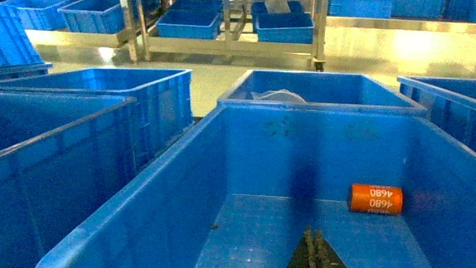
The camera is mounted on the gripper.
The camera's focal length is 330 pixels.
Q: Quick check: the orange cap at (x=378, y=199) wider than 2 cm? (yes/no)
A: yes
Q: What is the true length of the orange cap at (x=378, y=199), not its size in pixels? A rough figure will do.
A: 8 cm
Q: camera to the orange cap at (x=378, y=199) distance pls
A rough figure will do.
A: 52 cm
